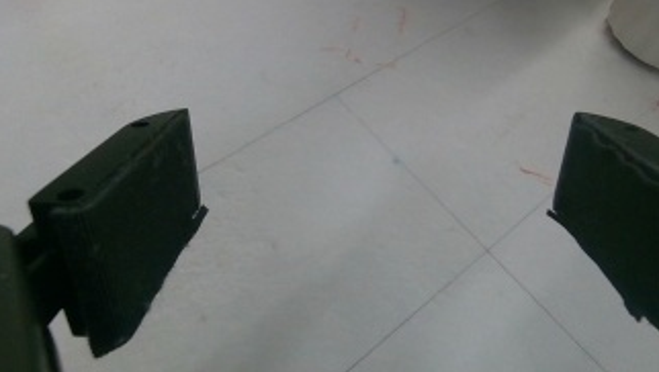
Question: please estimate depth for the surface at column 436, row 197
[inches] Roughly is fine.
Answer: 7

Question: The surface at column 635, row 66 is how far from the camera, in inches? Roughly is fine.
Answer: 8

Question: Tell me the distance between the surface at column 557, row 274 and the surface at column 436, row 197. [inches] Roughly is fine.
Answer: 2

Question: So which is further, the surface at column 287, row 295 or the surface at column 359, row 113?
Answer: surface at column 359, row 113

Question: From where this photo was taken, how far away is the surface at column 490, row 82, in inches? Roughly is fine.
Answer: 8

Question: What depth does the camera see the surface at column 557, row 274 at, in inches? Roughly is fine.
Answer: 6

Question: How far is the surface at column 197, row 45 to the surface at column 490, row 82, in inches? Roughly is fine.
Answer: 5

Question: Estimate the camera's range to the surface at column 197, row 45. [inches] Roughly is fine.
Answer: 8

